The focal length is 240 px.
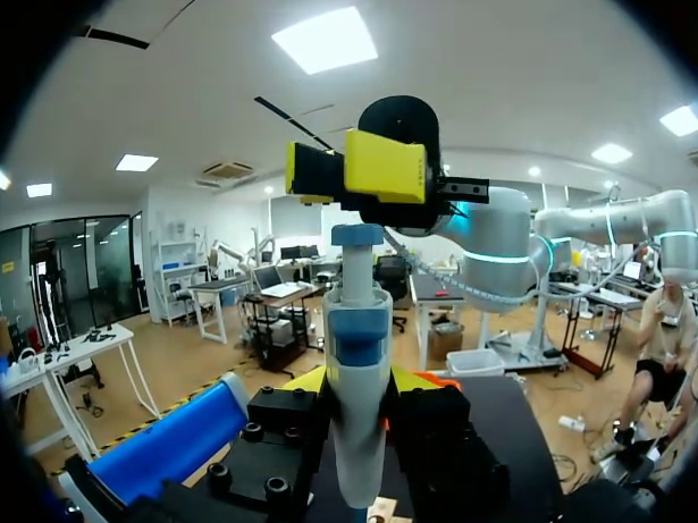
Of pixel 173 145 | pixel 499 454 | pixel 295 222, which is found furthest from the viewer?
pixel 295 222

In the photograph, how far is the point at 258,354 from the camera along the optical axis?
240.4 cm

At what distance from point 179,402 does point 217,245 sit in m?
1.711

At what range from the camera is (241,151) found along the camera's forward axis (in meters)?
2.979

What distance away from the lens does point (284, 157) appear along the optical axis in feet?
11.601

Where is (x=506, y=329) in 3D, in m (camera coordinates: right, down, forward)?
(2.084, 0.873, 2.598)

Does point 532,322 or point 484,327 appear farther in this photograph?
point 532,322

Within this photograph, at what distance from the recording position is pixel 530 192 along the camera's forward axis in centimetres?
420.2

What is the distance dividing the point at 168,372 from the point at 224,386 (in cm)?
261.2

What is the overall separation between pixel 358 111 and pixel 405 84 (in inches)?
27.57

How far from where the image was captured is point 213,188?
4574 millimetres

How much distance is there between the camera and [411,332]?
2.936 metres

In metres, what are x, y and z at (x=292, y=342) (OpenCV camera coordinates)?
(-0.650, 0.909, 2.580)

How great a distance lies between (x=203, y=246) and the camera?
14.550 feet

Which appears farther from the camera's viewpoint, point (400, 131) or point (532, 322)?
point (532, 322)

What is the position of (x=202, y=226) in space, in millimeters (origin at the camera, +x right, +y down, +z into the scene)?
(-3140, -798, 4456)

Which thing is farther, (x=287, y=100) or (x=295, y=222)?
(x=295, y=222)

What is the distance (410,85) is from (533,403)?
2854mm

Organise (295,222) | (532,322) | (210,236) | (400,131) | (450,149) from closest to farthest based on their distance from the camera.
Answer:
1. (400,131)
2. (532,322)
3. (450,149)
4. (210,236)
5. (295,222)

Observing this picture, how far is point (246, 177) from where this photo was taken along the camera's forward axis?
4279mm

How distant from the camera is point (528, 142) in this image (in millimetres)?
2432

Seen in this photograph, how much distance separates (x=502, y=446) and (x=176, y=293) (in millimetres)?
4496

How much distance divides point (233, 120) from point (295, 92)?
0.819m
